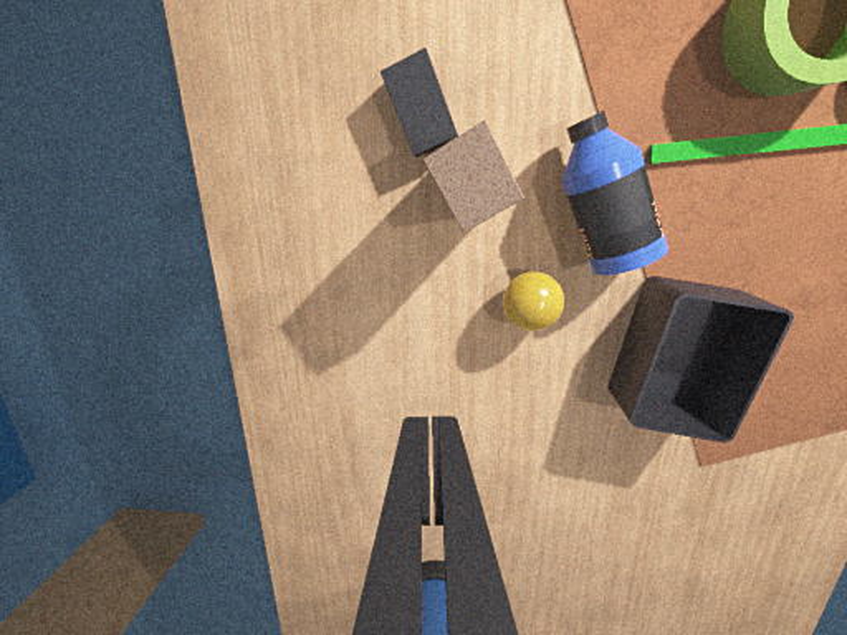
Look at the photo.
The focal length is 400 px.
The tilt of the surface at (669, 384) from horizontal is 0 degrees.
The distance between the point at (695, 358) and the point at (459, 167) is 326 mm.
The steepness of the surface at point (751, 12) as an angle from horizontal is 90 degrees.
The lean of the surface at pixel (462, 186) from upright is 90 degrees.
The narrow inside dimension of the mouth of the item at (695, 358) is 90 mm.
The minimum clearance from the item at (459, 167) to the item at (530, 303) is 72 mm.
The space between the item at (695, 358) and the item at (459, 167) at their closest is 161 mm.
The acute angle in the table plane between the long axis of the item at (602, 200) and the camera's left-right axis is 65 degrees.
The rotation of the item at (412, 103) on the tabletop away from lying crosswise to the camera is 67 degrees.
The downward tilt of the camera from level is 70 degrees.
